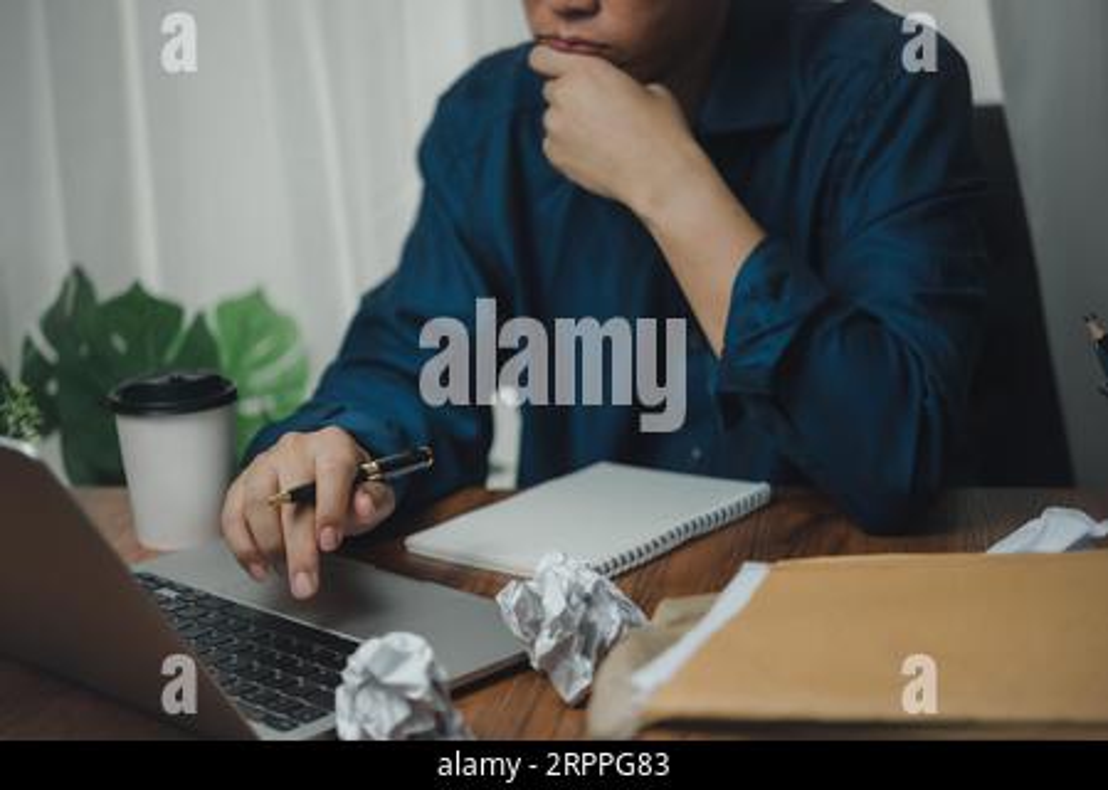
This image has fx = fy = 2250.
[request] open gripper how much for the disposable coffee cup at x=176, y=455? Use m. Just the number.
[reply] 0.07
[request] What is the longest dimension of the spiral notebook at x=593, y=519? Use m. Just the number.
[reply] 0.24
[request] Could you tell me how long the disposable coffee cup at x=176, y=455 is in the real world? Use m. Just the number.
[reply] 0.12
